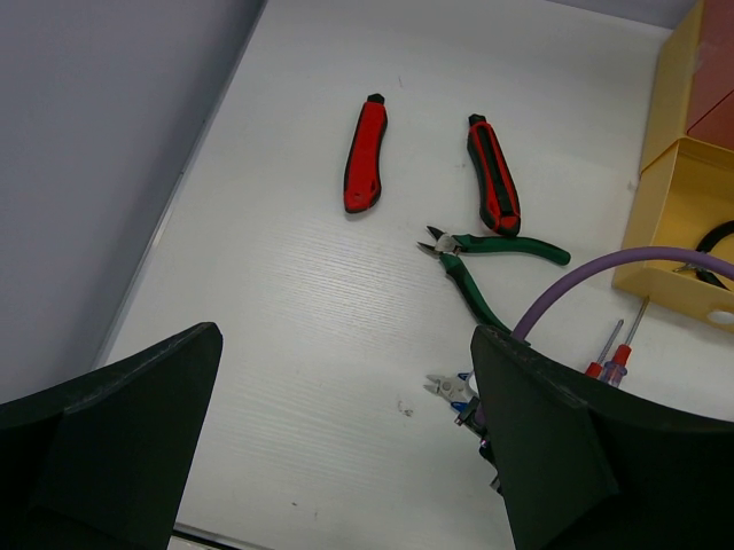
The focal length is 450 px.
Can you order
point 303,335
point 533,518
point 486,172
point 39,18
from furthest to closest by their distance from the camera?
point 486,172, point 303,335, point 39,18, point 533,518

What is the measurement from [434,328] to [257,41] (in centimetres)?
41.1

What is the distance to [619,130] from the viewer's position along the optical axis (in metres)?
0.520

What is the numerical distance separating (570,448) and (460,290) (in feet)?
1.214

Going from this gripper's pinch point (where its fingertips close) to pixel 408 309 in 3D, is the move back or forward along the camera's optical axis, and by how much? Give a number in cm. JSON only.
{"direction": "forward", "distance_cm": 29.5}

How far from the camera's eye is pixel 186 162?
509 mm

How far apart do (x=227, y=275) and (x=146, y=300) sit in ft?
0.272

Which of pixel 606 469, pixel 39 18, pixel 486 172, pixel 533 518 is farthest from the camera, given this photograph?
pixel 486 172

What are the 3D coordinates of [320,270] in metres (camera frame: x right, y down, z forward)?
(-0.042, -0.012, 0.456)

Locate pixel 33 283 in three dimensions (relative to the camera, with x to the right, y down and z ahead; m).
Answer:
(-0.272, 0.001, 0.367)

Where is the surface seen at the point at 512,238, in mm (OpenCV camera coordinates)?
(153, -45, 457)

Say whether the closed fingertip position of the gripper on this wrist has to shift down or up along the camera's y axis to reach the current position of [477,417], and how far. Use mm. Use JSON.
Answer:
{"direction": "down", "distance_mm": 60}

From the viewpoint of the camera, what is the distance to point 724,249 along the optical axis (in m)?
0.473

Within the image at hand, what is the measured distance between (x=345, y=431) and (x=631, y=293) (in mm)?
319

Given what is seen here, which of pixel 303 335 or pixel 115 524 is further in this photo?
pixel 303 335

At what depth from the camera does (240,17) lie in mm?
571

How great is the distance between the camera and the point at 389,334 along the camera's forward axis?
0.437 m

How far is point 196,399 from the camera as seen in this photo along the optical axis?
12.9 cm

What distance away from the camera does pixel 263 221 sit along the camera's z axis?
47.2 cm

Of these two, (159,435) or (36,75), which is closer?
(159,435)

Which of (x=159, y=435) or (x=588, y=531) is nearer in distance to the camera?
(x=588, y=531)

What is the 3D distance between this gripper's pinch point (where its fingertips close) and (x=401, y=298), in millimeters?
303

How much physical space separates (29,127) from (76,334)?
0.199 meters

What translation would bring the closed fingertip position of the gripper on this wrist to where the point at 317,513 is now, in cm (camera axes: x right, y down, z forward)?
(-3.4, 18.3, 23.6)

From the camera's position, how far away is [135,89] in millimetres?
424

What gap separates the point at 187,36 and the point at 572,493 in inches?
21.88

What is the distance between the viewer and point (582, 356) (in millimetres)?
434
